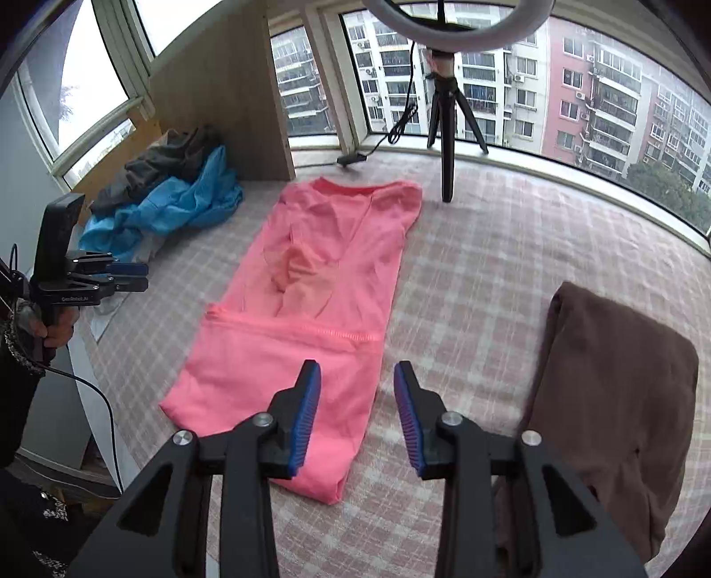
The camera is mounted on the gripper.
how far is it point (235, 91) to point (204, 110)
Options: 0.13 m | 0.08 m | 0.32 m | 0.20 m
0.13 m
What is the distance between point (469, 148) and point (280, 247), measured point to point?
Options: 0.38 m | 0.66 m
0.38 m
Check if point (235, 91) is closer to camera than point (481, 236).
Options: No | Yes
No
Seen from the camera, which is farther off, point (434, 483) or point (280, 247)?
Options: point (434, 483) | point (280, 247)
point (280, 247)
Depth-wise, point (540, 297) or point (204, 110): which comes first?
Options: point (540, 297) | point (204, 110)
point (540, 297)
